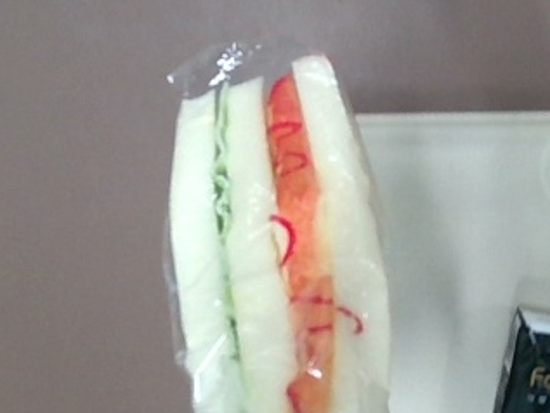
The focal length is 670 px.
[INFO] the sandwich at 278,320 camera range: 15 cm.
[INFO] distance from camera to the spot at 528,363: 36 cm.
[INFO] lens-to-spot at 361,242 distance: 16 cm.
